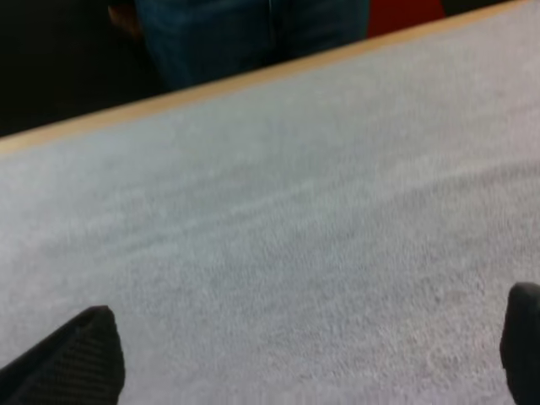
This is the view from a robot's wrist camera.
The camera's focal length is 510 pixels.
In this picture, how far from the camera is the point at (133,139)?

64.3 cm

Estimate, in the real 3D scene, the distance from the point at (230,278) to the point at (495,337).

21.2 cm

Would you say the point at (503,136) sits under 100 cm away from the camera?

Yes

